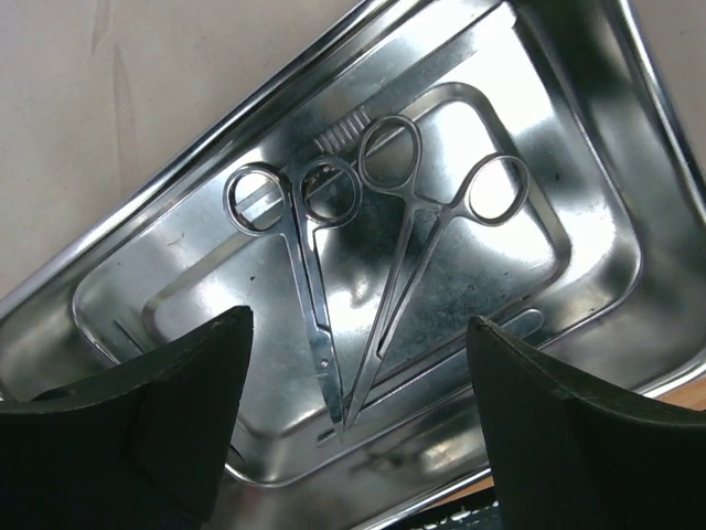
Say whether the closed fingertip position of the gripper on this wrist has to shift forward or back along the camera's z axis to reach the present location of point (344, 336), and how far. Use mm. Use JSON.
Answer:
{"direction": "forward", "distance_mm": 44}

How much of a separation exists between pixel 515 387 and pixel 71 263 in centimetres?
18.2

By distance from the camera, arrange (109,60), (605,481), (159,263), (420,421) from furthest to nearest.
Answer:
(420,421)
(159,263)
(109,60)
(605,481)

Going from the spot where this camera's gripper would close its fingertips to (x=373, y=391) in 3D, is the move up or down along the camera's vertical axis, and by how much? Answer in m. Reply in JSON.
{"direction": "down", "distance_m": 0.040}

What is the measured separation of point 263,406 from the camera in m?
0.210

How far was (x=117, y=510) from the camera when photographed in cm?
7.3

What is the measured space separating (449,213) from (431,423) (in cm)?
10.3

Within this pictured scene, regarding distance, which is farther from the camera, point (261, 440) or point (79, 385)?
point (261, 440)

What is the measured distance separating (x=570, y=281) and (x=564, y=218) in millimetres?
28

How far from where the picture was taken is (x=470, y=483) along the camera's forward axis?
17.3cm

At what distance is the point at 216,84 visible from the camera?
156 millimetres

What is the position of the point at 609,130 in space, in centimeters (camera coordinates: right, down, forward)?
(8.8, -4.9, 15.1)

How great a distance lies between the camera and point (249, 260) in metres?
0.181

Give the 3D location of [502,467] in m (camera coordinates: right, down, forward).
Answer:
(0.037, 0.051, 0.110)

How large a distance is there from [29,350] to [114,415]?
0.140 meters

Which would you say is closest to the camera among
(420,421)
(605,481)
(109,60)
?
(605,481)

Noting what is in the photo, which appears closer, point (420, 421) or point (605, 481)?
point (605, 481)

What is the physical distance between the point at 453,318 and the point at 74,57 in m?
0.178

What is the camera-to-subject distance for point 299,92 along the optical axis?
156mm

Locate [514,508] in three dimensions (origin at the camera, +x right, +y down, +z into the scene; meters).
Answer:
(0.037, 0.057, 0.101)

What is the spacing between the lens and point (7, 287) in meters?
0.187

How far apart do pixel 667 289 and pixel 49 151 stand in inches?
9.61

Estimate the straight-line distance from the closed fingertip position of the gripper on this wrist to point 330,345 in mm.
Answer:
51

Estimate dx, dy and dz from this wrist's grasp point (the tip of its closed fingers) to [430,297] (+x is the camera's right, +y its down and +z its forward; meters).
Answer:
(0.031, -0.006, 0.036)

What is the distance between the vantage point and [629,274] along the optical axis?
0.180 metres

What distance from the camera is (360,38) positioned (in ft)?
0.490

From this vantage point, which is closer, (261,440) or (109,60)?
(109,60)
